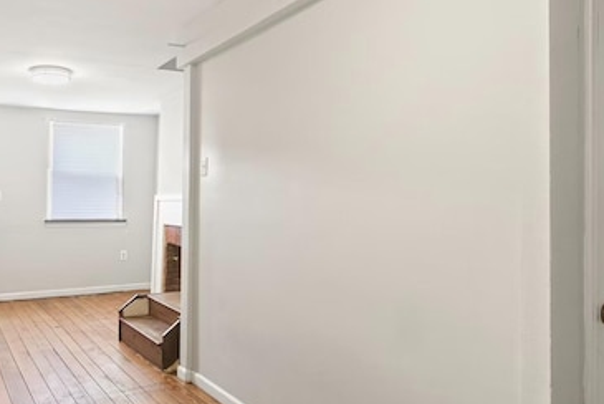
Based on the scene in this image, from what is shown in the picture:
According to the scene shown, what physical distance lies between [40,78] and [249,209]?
9.14 feet

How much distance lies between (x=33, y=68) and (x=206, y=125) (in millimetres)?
2111

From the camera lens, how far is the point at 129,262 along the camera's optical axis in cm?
699

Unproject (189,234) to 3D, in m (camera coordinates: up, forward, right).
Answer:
(-0.23, 3.62, -0.80)

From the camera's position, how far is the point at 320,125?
2544mm

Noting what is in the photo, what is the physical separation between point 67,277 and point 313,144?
17.0 ft

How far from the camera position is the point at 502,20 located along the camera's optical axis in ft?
5.91

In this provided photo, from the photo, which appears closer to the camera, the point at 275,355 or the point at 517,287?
the point at 517,287

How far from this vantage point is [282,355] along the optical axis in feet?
9.11

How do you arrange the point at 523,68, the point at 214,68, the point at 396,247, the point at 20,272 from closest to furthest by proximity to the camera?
the point at 523,68, the point at 396,247, the point at 214,68, the point at 20,272

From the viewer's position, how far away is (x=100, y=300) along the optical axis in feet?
20.7

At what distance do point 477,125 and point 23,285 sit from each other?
6087 millimetres

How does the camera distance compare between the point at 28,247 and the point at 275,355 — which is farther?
the point at 28,247

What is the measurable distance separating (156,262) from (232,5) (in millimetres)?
3629

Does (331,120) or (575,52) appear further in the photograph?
(331,120)

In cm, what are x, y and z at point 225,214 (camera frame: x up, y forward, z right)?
(-8, 331, -50)

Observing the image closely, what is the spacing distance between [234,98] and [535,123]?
194 cm

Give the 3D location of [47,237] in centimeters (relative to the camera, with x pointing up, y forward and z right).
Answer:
(-46, 634, -330)

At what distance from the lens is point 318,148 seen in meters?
2.55

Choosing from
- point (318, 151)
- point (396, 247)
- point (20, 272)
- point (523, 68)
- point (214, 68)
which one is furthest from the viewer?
point (20, 272)

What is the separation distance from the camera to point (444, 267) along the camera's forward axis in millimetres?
1961

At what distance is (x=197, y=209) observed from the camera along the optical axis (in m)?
3.64

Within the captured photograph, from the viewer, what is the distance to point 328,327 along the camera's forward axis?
246 centimetres
